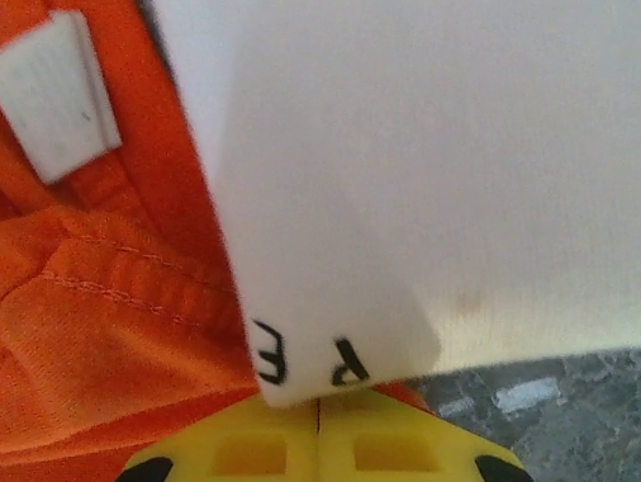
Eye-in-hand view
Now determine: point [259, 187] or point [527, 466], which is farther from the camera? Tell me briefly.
Point [527, 466] sits farther back.

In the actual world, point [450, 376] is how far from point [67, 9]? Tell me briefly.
Somewhere around 4.1 inches.

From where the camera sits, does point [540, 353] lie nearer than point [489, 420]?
yes

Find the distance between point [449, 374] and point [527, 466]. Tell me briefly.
My estimate is 1.1 inches.

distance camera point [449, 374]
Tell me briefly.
That's 4.1 inches.

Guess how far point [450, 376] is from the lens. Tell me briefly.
4.1 inches.

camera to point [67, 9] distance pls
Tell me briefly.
About 3.5 inches.

